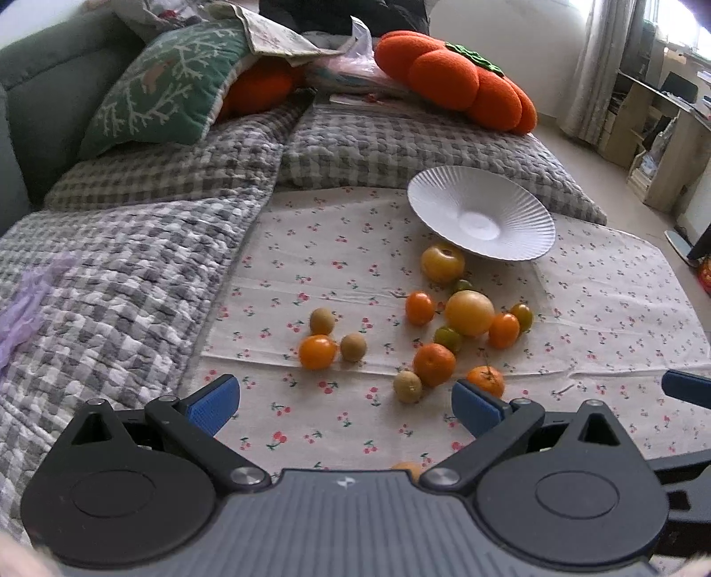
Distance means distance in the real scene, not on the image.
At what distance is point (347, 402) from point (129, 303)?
229 mm

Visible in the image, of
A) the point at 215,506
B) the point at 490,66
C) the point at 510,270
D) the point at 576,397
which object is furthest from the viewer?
the point at 490,66

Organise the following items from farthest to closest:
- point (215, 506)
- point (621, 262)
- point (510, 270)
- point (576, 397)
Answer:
point (621, 262) > point (510, 270) > point (576, 397) > point (215, 506)

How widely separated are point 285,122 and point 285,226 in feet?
0.966

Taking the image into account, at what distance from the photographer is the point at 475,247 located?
1.254 feet

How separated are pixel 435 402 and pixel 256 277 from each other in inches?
9.47

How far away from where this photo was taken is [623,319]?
1.119 feet

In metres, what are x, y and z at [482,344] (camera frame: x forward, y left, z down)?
(0.320, -0.141, 0.043)

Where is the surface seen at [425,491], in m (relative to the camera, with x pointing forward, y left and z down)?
(0.057, -0.016, 0.037)

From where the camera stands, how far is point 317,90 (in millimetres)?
604

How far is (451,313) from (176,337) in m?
0.267

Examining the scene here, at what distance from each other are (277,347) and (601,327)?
0.401 m

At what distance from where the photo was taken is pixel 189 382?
0.287 meters

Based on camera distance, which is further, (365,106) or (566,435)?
(365,106)

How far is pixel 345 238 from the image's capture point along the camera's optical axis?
0.420 meters

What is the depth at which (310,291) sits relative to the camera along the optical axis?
36.4 cm

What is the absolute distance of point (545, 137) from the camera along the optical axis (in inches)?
68.43

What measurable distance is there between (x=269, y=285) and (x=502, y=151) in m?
0.445

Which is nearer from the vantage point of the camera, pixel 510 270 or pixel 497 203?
pixel 510 270

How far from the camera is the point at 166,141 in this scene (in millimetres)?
436

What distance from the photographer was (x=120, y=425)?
2.76 inches

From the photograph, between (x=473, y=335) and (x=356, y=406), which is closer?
(x=356, y=406)

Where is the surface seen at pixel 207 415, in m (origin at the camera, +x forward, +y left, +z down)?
(0.108, 0.050, 0.041)
